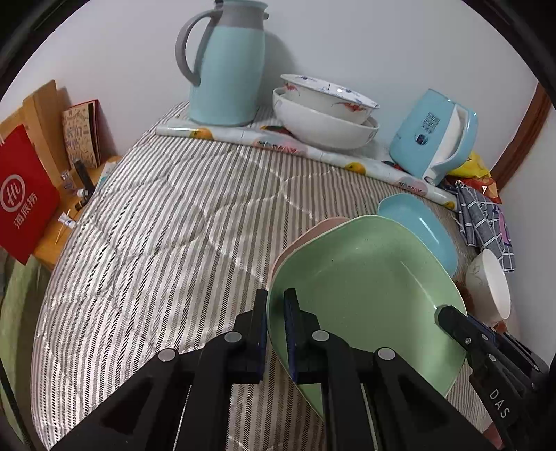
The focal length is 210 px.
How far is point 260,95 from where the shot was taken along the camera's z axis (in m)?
0.388

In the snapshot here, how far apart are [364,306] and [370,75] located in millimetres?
467

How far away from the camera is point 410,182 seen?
31.7 cm

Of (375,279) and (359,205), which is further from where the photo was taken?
(359,205)

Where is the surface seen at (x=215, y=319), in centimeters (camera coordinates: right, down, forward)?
(-5.0, 6.5, 16.6)

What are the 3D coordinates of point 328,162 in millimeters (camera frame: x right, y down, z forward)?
(84, -123, 309)

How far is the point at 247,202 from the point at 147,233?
0.118 meters

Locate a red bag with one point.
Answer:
(24, 197)

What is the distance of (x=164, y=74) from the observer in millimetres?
325

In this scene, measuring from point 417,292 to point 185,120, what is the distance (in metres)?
0.418

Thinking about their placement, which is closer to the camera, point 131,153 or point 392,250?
point 392,250

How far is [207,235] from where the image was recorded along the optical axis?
210mm

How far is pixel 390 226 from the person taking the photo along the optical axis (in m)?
0.153

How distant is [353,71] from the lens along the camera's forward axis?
1.061 feet

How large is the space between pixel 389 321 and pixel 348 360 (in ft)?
0.319

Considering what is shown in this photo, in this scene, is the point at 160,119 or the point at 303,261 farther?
the point at 160,119

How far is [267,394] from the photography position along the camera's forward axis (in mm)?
137

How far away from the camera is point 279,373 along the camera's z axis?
5.86 inches

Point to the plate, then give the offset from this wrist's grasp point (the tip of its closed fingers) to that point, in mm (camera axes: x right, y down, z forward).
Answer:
(368, 295), offset (70, 6, 15)
